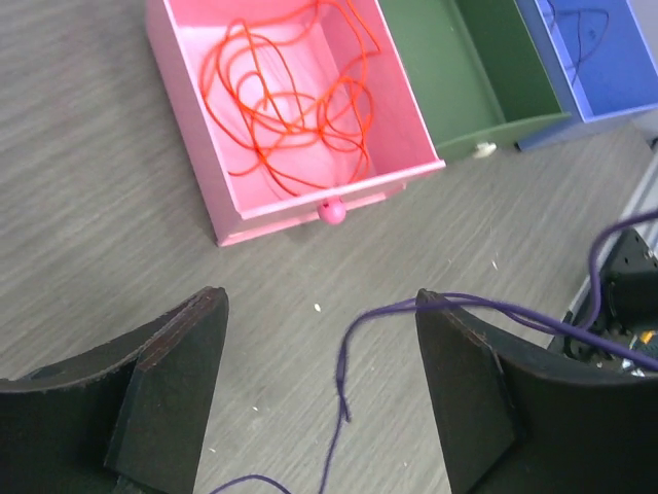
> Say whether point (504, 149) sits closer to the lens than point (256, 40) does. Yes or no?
no
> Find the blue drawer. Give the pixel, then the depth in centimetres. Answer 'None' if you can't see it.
(607, 72), 47.2 cm
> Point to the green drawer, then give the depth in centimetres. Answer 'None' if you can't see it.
(442, 72), 40.3 cm
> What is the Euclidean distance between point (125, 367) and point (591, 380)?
Just about 7.9 cm.
